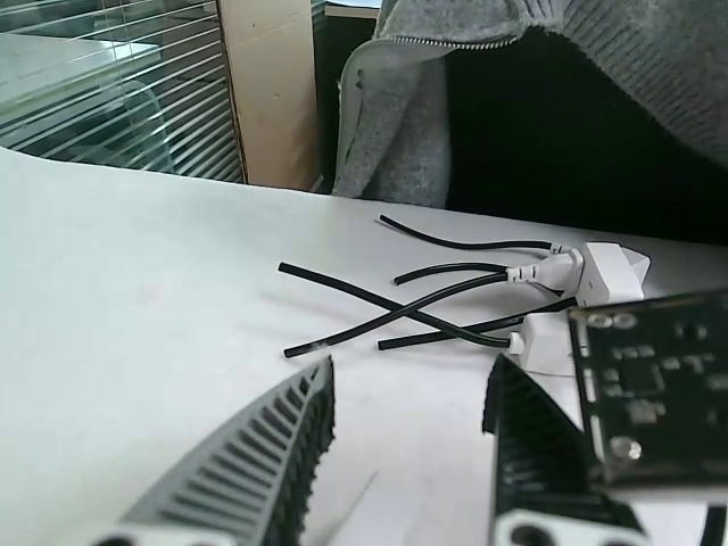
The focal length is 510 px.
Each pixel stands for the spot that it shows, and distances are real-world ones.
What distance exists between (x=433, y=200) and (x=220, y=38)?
0.627 meters

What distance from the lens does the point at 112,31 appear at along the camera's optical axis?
2.598 feet

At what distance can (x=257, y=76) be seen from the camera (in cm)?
105.0

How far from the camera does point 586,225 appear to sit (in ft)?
1.430

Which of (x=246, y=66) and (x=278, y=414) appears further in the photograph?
(x=246, y=66)

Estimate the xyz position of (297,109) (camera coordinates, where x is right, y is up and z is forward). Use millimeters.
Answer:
(-171, 417, 1303)

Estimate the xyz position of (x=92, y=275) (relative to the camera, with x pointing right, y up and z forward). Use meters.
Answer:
(-0.178, -0.001, 0.337)

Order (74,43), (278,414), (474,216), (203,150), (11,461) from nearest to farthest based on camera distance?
(278,414) → (11,461) → (474,216) → (74,43) → (203,150)

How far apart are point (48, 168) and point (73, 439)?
13.11 inches

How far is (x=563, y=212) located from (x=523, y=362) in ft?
0.709

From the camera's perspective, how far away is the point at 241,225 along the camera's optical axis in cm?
39.5

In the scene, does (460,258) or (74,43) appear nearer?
(460,258)

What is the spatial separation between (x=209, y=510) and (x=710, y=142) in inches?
15.65

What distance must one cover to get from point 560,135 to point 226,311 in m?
0.287

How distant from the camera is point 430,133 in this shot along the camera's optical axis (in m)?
0.426

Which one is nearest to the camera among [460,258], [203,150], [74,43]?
[460,258]

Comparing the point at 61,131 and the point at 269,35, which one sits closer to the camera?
the point at 61,131

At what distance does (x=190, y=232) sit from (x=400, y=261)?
0.523 feet

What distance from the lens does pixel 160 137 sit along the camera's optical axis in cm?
92.9

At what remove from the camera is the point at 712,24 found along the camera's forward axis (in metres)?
0.293

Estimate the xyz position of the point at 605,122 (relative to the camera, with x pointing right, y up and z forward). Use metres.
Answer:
(0.180, 0.114, 0.386)

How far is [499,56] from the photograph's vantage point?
0.381m

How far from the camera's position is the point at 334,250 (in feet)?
1.213
